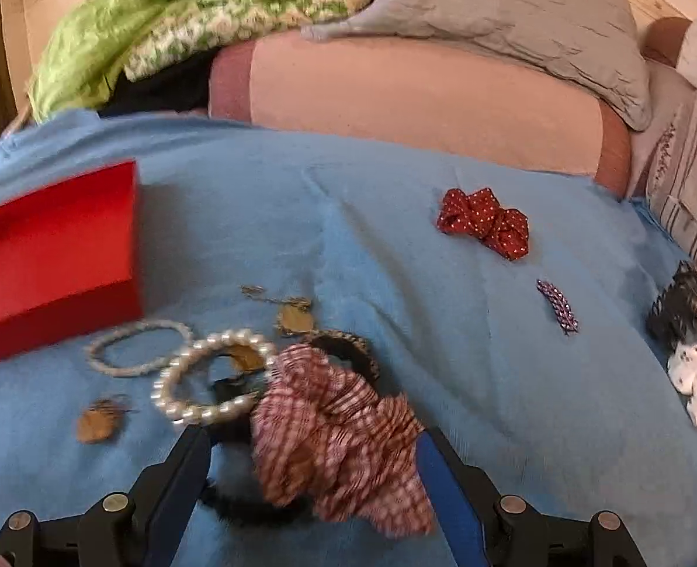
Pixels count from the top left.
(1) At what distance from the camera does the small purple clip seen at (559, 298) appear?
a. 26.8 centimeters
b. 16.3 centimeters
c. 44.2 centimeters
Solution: a
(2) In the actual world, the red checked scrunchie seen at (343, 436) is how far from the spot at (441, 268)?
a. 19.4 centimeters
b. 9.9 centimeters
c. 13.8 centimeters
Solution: a
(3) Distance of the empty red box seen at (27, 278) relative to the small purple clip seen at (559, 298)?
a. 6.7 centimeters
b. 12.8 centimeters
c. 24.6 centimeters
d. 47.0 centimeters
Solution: d
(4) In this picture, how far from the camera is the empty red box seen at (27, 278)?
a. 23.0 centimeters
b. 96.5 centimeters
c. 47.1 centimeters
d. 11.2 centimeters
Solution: a
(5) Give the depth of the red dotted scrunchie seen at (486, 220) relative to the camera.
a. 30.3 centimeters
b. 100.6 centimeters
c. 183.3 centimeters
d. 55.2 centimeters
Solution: a
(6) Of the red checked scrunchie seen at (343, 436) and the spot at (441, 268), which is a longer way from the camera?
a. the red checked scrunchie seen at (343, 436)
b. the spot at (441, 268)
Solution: b
